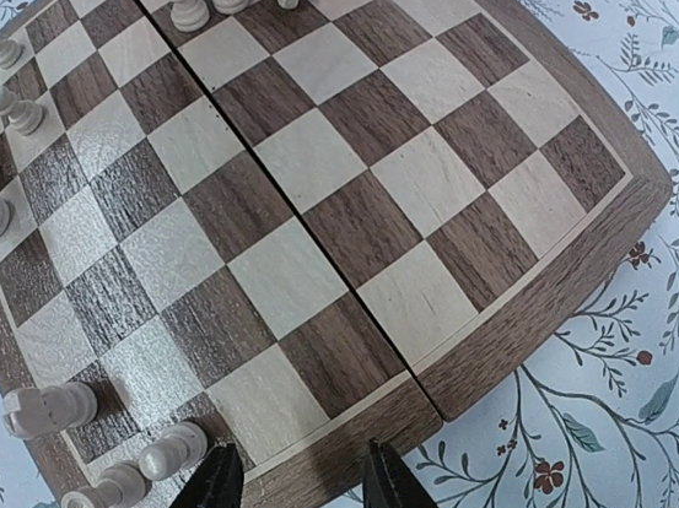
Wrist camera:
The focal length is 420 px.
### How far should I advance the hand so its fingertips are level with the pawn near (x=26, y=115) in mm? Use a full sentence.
The fingertips would come level with the pawn near (x=26, y=115) after a forward move of 101 millimeters.

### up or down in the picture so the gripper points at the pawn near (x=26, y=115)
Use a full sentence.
In the camera picture, the jaws need to travel toward the pawn near (x=26, y=115) by going up.

